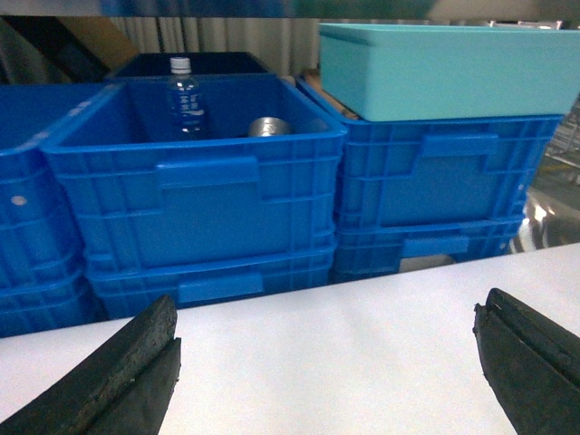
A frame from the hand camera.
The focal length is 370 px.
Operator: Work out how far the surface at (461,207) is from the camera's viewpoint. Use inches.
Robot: ~21.5 in.
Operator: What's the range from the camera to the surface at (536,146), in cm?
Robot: ~51.5 cm.
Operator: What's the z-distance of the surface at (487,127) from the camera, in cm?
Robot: ~48.3 cm.
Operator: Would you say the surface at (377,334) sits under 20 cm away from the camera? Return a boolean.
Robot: False
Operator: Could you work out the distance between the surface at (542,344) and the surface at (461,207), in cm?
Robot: ~50.8 cm.
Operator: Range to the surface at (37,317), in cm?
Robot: ~42.6 cm.
